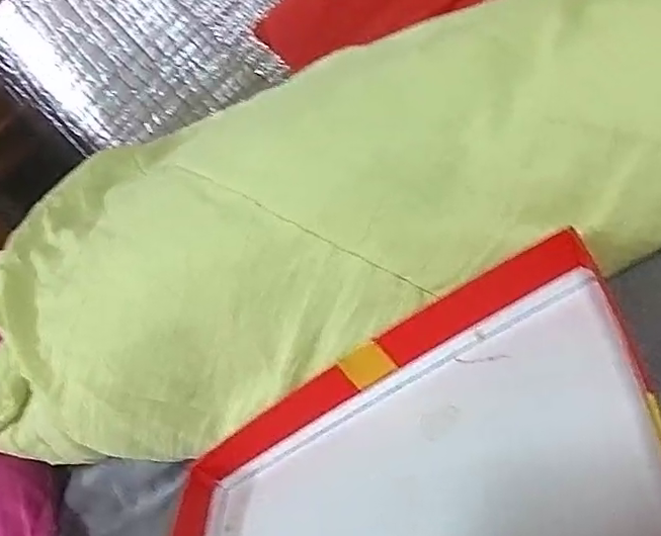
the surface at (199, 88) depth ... 93.3 cm
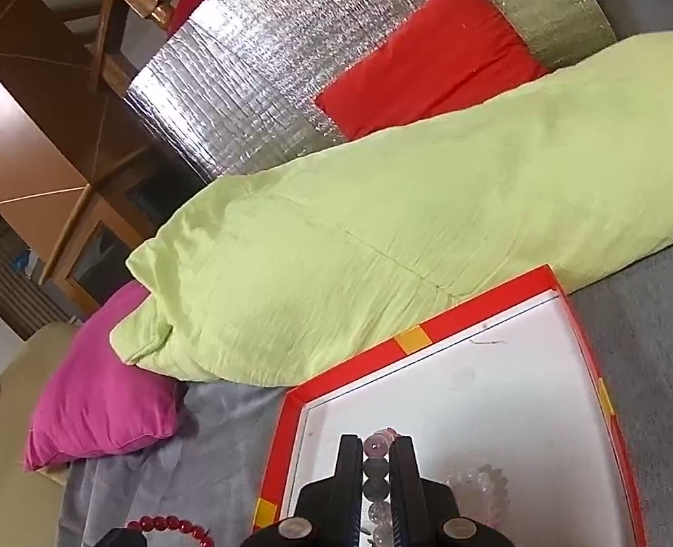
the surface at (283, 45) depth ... 80.5 cm
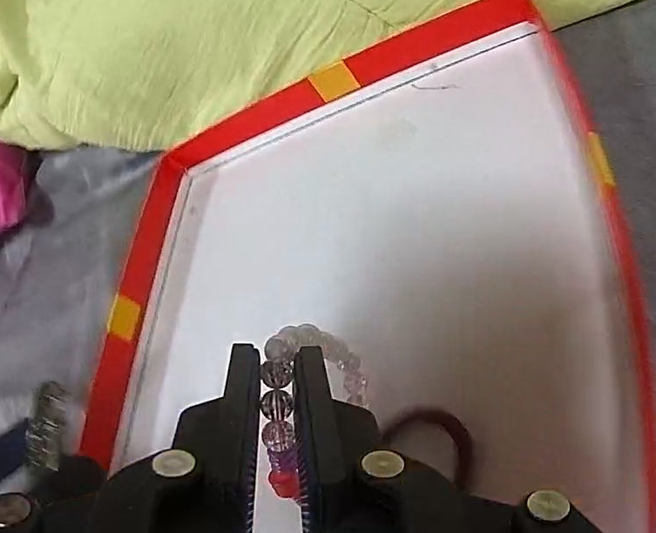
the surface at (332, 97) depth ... 30.8 cm
